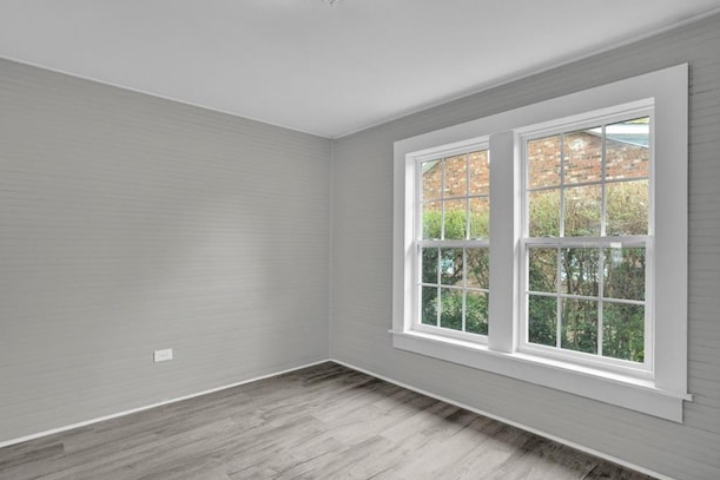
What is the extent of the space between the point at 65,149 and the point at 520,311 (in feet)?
11.9

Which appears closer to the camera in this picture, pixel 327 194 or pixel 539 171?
pixel 539 171

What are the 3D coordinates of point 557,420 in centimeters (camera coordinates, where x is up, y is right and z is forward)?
(-124, 136, 264)

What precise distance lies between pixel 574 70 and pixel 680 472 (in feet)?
8.30

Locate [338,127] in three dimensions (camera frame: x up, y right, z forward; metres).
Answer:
(1.21, -0.23, 4.13)

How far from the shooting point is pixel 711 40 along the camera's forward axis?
2.12m

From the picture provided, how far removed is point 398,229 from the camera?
3746mm

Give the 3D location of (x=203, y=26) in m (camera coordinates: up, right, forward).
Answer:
(1.24, -0.92, 2.23)

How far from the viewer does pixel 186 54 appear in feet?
8.38

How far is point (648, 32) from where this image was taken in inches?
90.0

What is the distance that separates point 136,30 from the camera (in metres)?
2.27

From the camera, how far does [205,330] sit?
11.5ft

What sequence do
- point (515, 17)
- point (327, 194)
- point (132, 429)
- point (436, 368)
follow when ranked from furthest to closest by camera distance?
point (327, 194) → point (436, 368) → point (132, 429) → point (515, 17)

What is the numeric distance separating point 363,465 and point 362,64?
2.65 meters

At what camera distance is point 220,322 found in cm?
360

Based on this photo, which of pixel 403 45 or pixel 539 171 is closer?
pixel 403 45

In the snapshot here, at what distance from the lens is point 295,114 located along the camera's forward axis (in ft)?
12.2

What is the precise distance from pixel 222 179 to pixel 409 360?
2.46 metres

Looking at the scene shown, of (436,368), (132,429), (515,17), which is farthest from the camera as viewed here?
(436,368)

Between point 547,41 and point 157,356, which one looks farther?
point 157,356

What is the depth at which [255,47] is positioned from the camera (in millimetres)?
2475

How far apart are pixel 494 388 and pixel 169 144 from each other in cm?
337

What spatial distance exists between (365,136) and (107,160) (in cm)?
239
